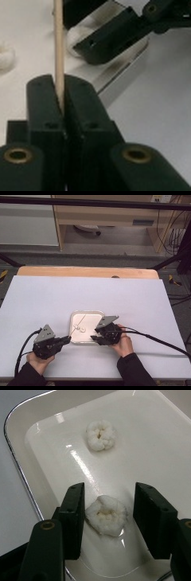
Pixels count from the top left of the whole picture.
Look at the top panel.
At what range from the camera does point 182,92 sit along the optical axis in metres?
0.228

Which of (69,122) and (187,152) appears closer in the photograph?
(69,122)

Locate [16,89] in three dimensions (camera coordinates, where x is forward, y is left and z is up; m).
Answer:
(0.182, 0.045, 0.003)

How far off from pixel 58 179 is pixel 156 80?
0.158 m

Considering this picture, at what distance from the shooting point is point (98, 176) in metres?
0.079

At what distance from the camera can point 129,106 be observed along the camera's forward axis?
20.6 cm

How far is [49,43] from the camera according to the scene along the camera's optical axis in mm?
216

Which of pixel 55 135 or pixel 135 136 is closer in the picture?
pixel 55 135

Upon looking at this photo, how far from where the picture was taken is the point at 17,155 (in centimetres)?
7.2

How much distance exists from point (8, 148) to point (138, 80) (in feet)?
0.523

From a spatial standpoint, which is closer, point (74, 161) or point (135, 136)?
point (74, 161)

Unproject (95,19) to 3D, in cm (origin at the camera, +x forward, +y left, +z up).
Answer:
(24.4, 0.1, 5.5)

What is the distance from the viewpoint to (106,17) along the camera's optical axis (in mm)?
243

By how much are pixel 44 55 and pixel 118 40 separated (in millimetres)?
46

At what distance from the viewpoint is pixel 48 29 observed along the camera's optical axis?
22.4 centimetres

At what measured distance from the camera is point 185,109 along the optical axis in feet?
0.718
